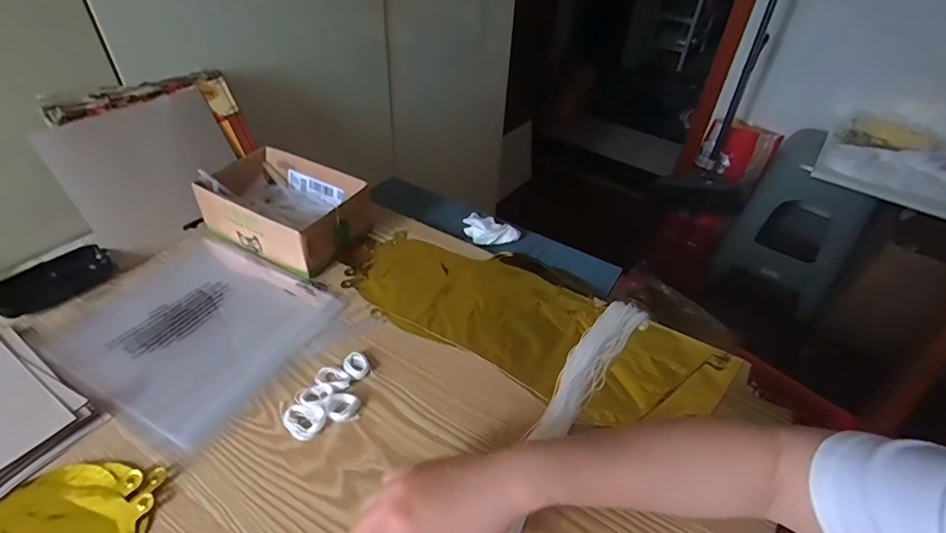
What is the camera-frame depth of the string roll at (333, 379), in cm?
45.6
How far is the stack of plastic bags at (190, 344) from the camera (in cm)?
51.0
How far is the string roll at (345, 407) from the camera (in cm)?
43.3
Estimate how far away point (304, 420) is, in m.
0.41
